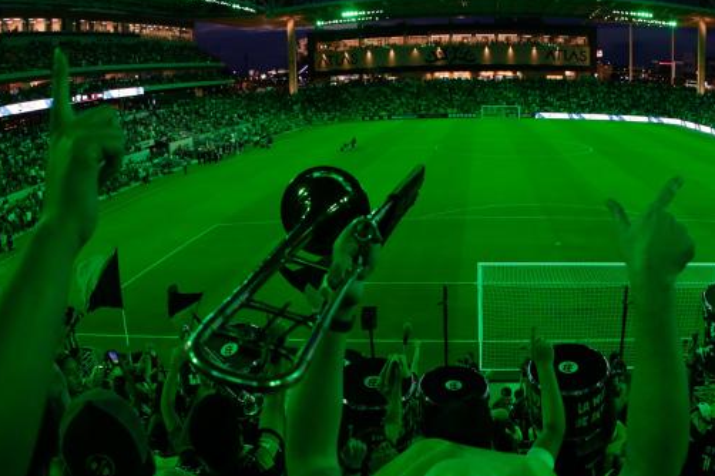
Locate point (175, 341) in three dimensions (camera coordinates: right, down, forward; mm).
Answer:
(-4356, 2550, 19230)

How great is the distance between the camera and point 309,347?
2216 mm

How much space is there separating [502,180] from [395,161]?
28.0 feet

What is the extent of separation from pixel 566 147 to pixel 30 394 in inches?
1922

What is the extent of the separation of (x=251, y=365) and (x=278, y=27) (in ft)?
263

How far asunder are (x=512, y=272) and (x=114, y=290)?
12.2m

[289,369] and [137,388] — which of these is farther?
[137,388]

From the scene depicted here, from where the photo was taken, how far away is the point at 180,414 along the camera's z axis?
28.6ft

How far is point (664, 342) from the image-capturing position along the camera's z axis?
1.84 m

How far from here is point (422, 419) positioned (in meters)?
7.50

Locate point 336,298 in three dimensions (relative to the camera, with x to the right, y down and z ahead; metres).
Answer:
(-0.05, 0.17, 2.19)

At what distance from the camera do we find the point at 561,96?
75.1 metres

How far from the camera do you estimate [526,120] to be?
6584 centimetres

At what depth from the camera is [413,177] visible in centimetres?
306

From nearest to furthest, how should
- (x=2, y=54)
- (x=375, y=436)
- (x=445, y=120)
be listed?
(x=375, y=436) → (x=2, y=54) → (x=445, y=120)

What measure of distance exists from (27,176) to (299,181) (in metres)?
39.2

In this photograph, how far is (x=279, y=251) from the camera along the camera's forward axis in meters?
3.30

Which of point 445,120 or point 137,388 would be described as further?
point 445,120

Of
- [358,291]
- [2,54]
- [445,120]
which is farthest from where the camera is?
[445,120]

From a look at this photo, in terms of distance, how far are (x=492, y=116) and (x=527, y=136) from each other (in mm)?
19692

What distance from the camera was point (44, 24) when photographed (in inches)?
2410

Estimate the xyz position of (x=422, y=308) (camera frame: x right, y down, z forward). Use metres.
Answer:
(1.77, 1.90, 20.35)

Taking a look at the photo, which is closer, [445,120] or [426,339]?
[426,339]
